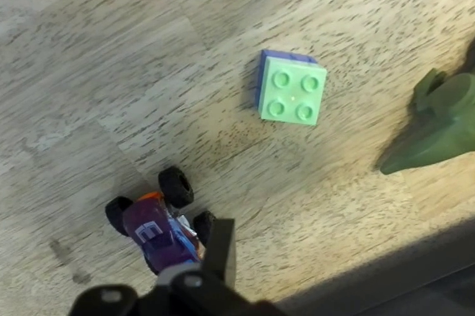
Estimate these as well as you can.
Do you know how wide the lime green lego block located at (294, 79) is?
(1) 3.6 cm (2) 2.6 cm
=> 1
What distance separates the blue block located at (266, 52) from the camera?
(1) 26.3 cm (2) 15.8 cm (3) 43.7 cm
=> 1
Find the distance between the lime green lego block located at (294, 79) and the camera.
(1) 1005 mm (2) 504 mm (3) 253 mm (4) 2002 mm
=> 3
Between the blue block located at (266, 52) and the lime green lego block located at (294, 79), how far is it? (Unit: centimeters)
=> 2.5 cm.
